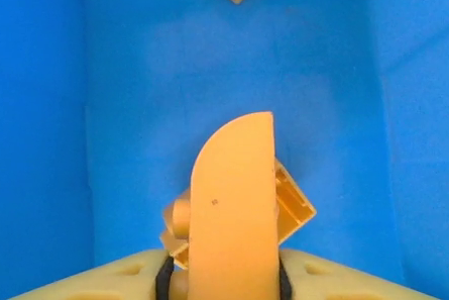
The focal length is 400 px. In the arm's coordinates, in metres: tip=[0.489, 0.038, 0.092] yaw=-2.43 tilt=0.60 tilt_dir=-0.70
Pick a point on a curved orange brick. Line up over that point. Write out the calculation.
Curved orange brick: pixel (234, 223)
Spot straight below the gripper: (224, 267)
Gap right in the picture: about 0.003 m
Gap up in the picture: about 0.012 m
Picture right, in the arm's axes = (cos(yaw), sin(yaw)) = (cos(-2.43), sin(-2.43)) = (-0.757, -0.653)
Picture up, in the arm's axes = (-sin(yaw), cos(yaw)) = (0.653, -0.757)
Move = gap right * picture right + gap up * picture up = 0.003 * (-0.757, -0.653) + 0.012 * (0.653, -0.757) = (0.006, -0.011) m
Goal = tip + move = (0.489, 0.038) + (0.006, -0.011) = (0.495, 0.027) m
Distance to move = sqrt(0.006^2 + (-0.011)^2) = 0.013 m
Lined up before moving (within 0.02 m)? 0.013 < 0.02, so yes
